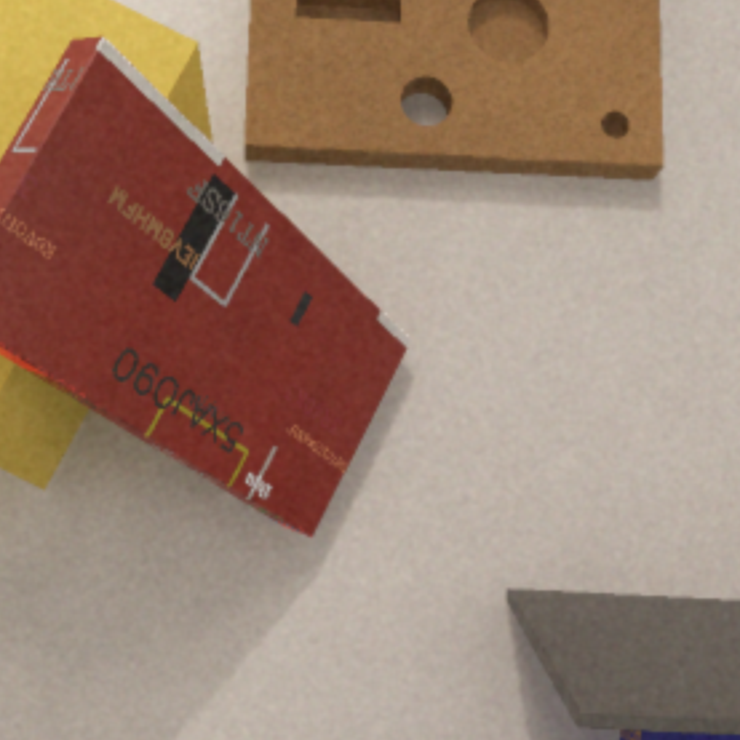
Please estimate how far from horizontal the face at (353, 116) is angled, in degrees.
0
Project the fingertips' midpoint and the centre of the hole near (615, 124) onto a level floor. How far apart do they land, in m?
0.19
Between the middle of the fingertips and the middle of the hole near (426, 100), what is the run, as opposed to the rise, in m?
0.18
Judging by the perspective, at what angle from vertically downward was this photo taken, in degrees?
15
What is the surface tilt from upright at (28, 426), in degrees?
0
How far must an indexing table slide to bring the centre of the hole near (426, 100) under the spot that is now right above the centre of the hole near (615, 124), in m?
0.06
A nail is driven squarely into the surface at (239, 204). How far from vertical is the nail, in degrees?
48
